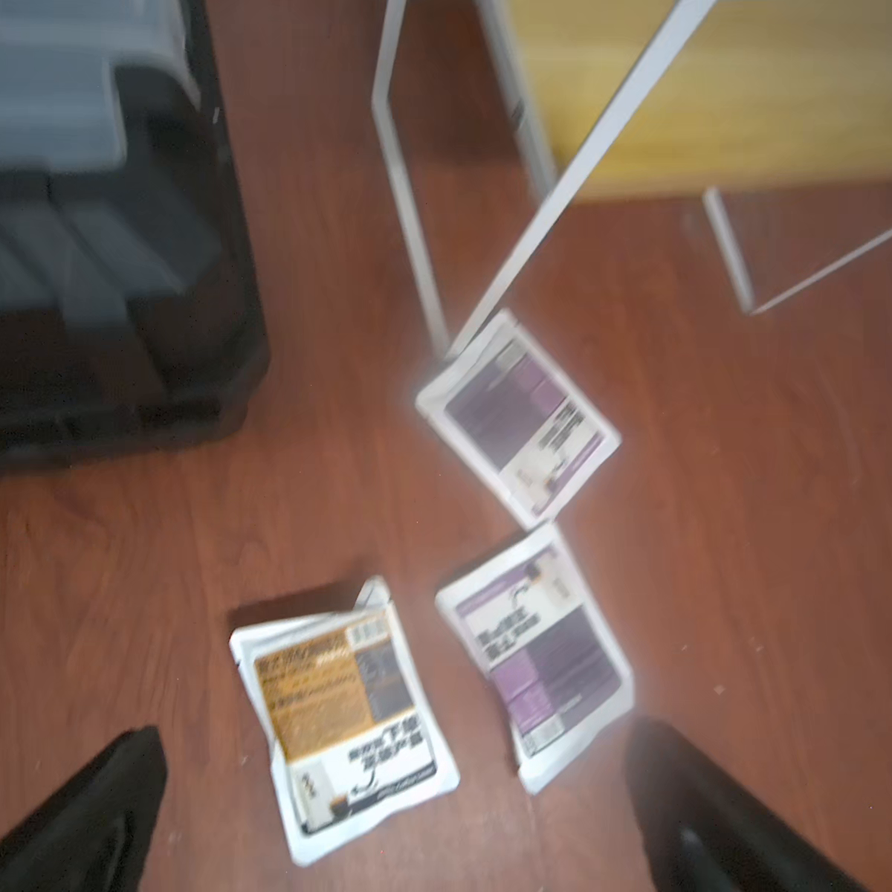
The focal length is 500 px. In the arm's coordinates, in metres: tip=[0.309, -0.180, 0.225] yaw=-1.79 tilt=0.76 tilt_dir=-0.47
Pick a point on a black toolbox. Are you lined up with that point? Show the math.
Black toolbox: pixel (1, 320)
Going straight down, the gripper lands at: (320, 649)
Offset right in the image: about -0.105 m
Offset up in the image: about 0.096 m
Image right, in the arm's axes = (cos(yaw), sin(yaw)) = (cos(-1.79), sin(-1.79)) = (-0.217, -0.976)
Image up, in the arm's axes = (-sin(yaw), cos(yaw)) = (0.976, -0.217)
Move = offset right * image right + offset up * image up = -0.105 * (-0.217, -0.976) + 0.096 * (0.976, -0.217) = (0.116, 0.082) m
Target = tip + move = (0.309, -0.180) + (0.116, 0.082) = (0.425, -0.098) m
Distance to move = sqrt(0.116^2 + 0.082^2) = 0.142 m
Lined up (within 0.02 m)? 0.142 >= 0.02, so no
